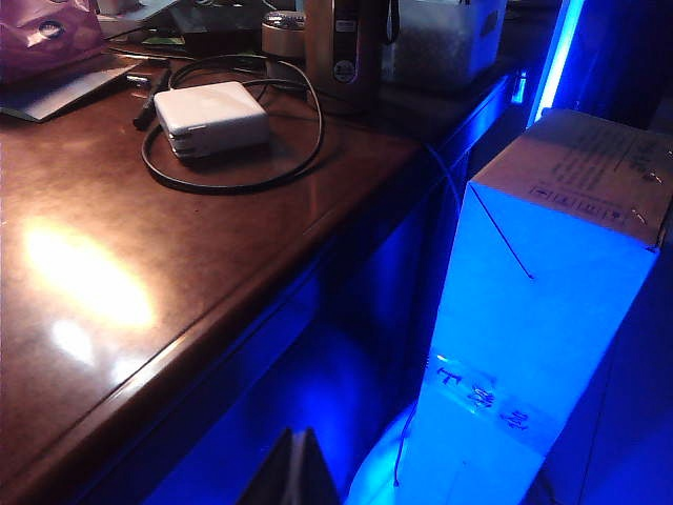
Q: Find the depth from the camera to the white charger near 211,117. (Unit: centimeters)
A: That's 38.7 centimeters.
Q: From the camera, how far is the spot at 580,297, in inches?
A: Around 12.0 inches.
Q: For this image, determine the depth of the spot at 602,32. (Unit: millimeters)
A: 575 millimeters, roughly.
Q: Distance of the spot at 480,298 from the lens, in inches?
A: The spot at 480,298 sits about 13.9 inches away.
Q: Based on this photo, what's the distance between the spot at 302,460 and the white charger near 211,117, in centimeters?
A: Estimated: 34.7 centimeters.
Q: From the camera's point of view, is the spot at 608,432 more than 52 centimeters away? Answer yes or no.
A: yes
